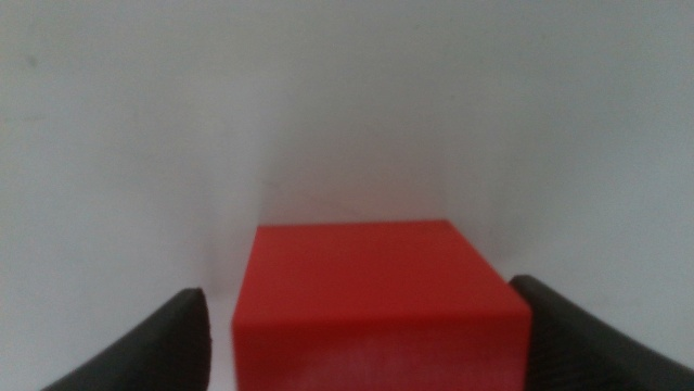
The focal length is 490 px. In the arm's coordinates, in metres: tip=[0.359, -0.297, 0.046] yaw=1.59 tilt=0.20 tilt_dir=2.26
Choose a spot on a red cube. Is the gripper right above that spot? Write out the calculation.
Red cube: at (380, 310)
Going straight down, the gripper lands at: (363, 323)
Offset right in the picture ≈ -0.001 m
Offset up in the picture ≈ 0.013 m
Picture right, in the arm's axes = (cos(yaw), sin(yaw)) = (cos(1.59), sin(1.59)) = (-0.019, 1.000)
Picture up, in the arm's axes = (-sin(yaw), cos(yaw)) = (-1.000, -0.019)
Move = offset right × picture right + offset up × picture up = -0.001 × (-0.019, 1.000) + 0.013 × (-1.000, -0.019) = (-0.013, -0.001) m
Goal = tip + move = (0.359, -0.297) + (-0.013, -0.001) = (0.346, -0.298) m
Distance to move = √((-0.013)² + (-0.001)²) = 0.013 m
Lined up (within 0.02 m)? 0.013 < 0.02, so yes
